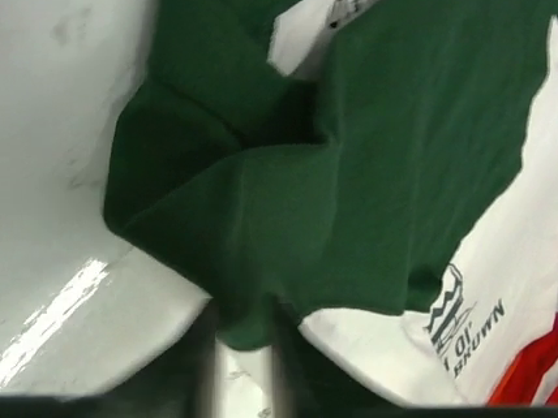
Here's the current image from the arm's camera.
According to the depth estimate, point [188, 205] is 15cm from the camera.
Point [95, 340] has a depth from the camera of 16cm.
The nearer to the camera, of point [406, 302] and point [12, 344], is point [12, 344].
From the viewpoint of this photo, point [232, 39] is 15cm away.
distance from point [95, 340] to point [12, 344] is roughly 3cm
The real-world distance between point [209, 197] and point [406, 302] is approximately 19cm.
